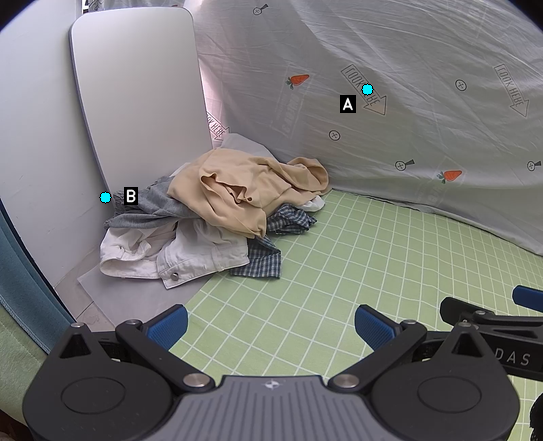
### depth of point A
about 48.0 cm

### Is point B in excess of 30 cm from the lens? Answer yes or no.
yes

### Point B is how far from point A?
about 68.1 cm

